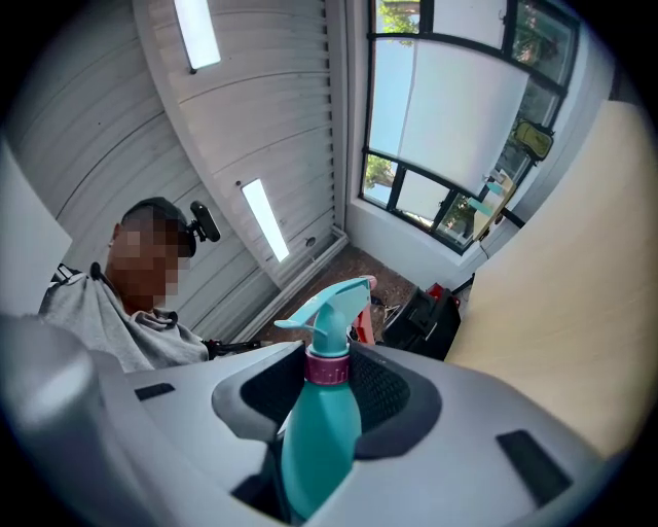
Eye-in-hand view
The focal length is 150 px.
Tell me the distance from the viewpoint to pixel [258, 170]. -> Close to 149.5 centimetres.
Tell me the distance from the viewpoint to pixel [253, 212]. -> Close to 142.2 centimetres.
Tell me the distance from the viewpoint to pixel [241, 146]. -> Close to 118.5 centimetres.
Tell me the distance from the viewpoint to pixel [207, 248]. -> Close to 155.4 centimetres.
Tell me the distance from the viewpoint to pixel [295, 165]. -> Close to 181.4 centimetres.
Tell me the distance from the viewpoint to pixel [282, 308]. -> Close to 302.7 centimetres.
